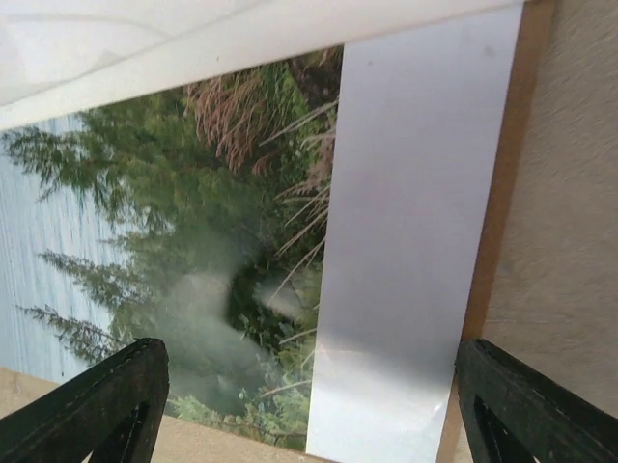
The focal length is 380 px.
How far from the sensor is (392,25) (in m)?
0.087

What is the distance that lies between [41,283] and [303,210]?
10.2cm

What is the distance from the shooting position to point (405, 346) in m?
0.103

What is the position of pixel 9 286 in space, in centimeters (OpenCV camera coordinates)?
(-11.1, 2.1, 13.8)

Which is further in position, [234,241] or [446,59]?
[234,241]

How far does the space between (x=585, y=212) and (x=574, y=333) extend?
31 mm

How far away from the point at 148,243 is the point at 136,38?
0.193 ft

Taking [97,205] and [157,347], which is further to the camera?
[97,205]

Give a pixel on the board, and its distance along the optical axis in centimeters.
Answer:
[502, 193], 8.9 centimeters

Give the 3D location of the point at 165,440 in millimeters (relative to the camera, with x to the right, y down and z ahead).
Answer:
(-53, 78, 138)

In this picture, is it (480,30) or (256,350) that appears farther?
(256,350)

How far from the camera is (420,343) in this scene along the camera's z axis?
0.102m

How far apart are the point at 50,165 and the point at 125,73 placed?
0.041m

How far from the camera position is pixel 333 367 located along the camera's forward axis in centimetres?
11.0

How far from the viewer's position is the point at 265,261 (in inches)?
4.25

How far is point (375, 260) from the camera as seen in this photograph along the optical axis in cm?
10.0

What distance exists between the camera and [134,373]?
7.9 cm

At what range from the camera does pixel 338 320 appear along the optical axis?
10.6 cm
